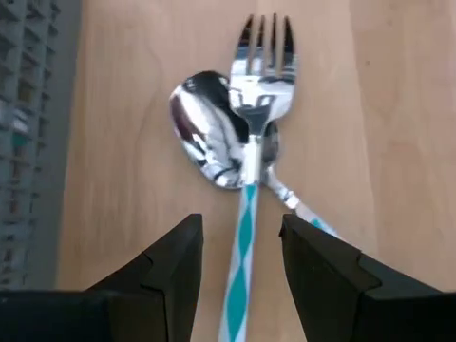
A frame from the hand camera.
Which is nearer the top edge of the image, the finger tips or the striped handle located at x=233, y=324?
The finger tips.
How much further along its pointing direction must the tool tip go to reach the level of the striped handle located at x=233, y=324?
0.6 centimetres.
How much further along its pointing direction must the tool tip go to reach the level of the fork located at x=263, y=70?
5.2 centimetres.
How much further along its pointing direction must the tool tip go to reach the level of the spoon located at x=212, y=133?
4.3 centimetres.
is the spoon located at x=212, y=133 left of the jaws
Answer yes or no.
Yes.
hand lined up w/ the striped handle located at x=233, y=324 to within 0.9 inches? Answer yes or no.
No.
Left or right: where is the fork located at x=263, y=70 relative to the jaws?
Right.
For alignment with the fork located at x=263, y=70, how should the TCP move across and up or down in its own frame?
Right 1.1 centimetres / up 5.2 centimetres.
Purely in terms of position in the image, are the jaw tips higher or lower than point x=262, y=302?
Higher.
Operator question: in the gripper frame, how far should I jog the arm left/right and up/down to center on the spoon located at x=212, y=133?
Left 1.3 centimetres / up 2.5 centimetres.
